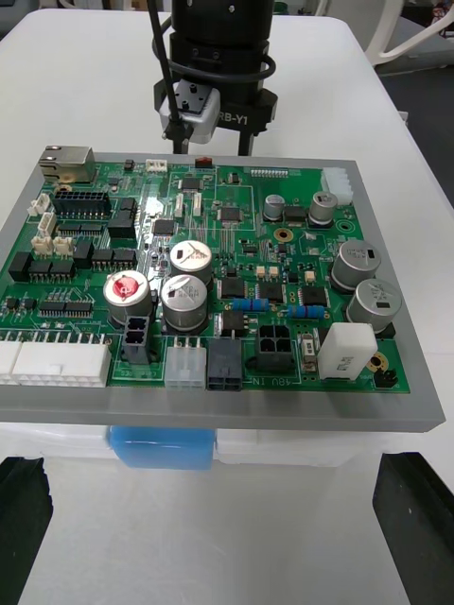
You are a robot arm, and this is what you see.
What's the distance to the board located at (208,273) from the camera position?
15.6cm
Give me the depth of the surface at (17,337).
14.5cm
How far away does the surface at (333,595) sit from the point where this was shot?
22.0cm
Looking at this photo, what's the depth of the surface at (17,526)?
8.6cm
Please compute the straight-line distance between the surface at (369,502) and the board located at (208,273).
20.7cm
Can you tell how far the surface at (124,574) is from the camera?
22.4cm
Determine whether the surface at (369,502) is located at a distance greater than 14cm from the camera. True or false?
True
